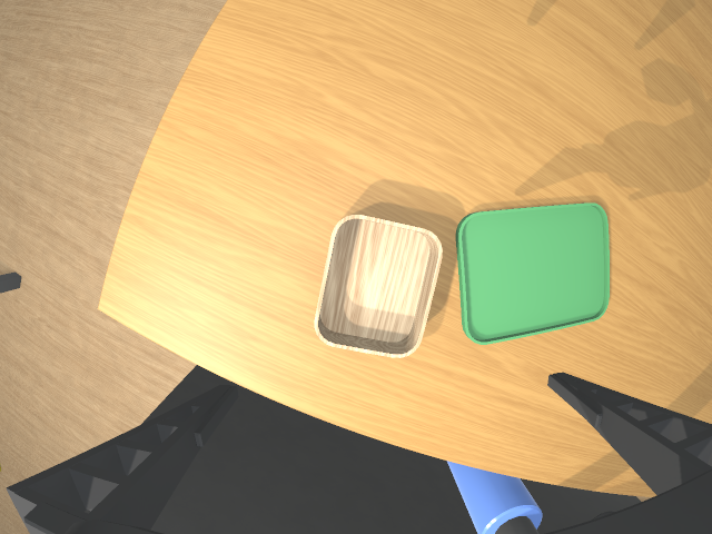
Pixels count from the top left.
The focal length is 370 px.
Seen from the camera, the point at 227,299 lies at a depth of 334 mm.
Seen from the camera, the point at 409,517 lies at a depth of 713 mm.
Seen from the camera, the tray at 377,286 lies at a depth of 334 mm.
